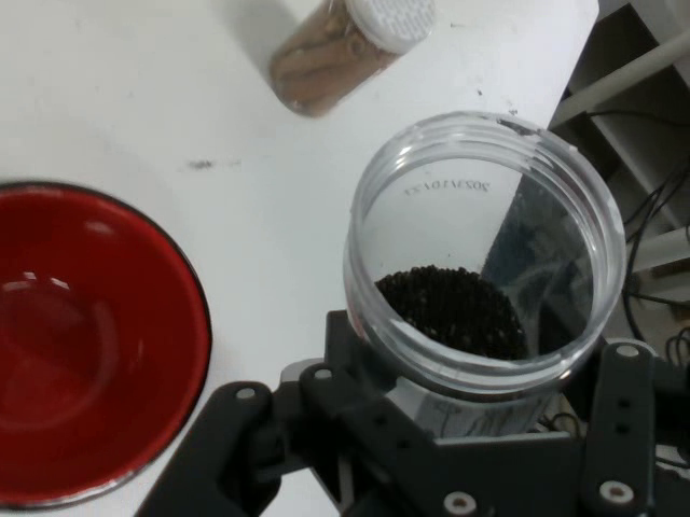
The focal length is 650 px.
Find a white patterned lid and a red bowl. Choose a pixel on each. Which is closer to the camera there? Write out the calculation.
White patterned lid: at (394, 24), depth ~ 40.8 cm
Red bowl: at (106, 323), depth ~ 36.7 cm
Depths: 36.7 < 40.8
Closer: red bowl
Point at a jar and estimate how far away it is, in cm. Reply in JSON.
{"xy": [350, 40], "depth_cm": 42.2}
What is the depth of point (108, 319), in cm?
36.8
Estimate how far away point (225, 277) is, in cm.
43.0
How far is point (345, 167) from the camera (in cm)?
51.0
